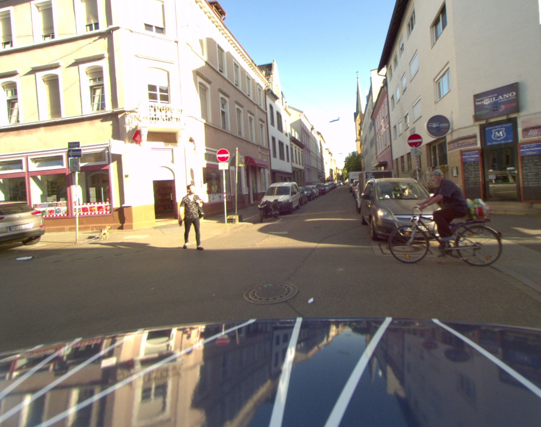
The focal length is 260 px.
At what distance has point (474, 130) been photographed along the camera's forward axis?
9.09 metres

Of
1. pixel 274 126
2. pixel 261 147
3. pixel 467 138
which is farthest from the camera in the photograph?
pixel 274 126

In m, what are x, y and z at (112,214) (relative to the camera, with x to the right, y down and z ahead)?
(-6.69, -0.01, 12.31)

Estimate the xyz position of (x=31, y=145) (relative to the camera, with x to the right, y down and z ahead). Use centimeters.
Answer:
(-1082, -318, 1320)

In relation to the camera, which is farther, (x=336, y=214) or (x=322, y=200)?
(x=322, y=200)

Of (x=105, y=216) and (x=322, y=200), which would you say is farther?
(x=322, y=200)

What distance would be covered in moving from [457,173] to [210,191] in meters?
12.1

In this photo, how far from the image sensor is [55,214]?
13.3 metres

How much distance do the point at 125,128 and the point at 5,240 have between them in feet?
17.6

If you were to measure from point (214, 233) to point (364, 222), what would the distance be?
229 inches

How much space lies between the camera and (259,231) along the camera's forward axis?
34.7ft

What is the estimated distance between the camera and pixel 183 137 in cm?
1197

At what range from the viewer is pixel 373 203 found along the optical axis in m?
6.91

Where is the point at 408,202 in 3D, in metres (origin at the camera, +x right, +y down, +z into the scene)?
(3.52, -0.28, 6.36)

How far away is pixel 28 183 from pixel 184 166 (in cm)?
966

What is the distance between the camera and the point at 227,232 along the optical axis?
11.3 metres

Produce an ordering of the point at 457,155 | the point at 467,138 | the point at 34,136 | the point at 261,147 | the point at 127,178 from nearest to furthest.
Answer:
the point at 467,138, the point at 457,155, the point at 127,178, the point at 34,136, the point at 261,147

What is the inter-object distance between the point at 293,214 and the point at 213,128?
261 inches

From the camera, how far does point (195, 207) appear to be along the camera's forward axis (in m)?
7.38

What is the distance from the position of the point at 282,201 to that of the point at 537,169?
10.6 m

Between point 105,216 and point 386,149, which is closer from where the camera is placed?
point 105,216

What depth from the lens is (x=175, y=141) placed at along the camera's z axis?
12.5 meters

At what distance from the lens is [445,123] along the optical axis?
10141 mm
